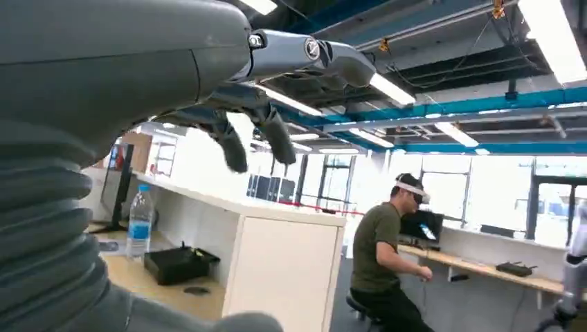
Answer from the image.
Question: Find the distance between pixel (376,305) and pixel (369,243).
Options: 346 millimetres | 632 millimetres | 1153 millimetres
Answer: 346 millimetres

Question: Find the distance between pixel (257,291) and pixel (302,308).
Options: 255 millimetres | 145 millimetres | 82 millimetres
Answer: 82 millimetres

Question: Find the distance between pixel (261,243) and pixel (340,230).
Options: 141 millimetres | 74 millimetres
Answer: 141 millimetres

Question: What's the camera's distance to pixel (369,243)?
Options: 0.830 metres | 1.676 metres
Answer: 1.676 metres

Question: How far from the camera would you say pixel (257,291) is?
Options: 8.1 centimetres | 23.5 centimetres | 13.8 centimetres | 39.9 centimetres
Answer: 39.9 centimetres

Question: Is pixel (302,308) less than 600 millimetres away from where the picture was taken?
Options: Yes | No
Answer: Yes

